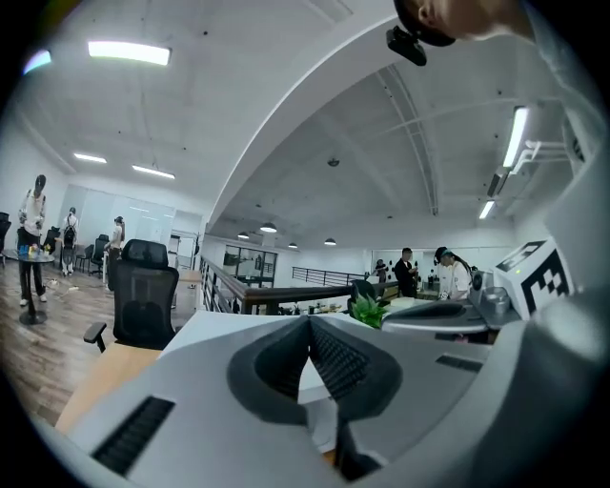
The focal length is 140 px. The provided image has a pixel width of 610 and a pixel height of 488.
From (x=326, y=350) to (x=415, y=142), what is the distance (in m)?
3.07

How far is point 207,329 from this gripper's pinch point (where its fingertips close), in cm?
27.1

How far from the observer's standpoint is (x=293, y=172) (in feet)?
10.91

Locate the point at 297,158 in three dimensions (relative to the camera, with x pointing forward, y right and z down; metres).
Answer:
(2.867, -0.147, -1.881)

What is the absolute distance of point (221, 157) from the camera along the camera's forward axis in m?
3.04

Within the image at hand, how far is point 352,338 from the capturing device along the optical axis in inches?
2.64

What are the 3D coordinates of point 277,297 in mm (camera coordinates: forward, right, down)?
(737, -143, 287)

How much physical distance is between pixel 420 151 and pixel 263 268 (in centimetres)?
597.7

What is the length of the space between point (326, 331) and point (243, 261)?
6073 millimetres

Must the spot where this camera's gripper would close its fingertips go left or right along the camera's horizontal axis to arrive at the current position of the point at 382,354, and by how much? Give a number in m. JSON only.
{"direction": "right", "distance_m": 0.026}

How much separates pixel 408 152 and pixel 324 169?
1.83 meters

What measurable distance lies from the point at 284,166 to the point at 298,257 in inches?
144.16

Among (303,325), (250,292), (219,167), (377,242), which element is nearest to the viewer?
(303,325)

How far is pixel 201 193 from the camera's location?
378.5 cm

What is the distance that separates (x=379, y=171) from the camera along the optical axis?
113.22 inches

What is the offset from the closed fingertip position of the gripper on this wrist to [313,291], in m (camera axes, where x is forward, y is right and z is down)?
(0.815, 0.049, 0.257)

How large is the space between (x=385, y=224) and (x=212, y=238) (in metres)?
6.87

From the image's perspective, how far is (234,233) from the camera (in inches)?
222.46

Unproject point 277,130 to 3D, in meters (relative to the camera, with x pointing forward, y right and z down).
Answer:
(0.934, -0.207, -0.891)

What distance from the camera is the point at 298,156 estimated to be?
2.81 meters

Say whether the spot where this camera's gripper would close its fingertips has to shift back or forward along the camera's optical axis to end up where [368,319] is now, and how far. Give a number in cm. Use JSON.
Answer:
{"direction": "forward", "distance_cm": 41.2}

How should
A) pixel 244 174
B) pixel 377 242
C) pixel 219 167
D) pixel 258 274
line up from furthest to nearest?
pixel 258 274
pixel 377 242
pixel 219 167
pixel 244 174

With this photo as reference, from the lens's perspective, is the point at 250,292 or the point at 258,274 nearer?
the point at 250,292

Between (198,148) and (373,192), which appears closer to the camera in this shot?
(198,148)

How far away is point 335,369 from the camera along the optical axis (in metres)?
0.07

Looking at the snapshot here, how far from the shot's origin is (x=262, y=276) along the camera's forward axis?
569.4 centimetres

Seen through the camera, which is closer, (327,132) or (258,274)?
(327,132)
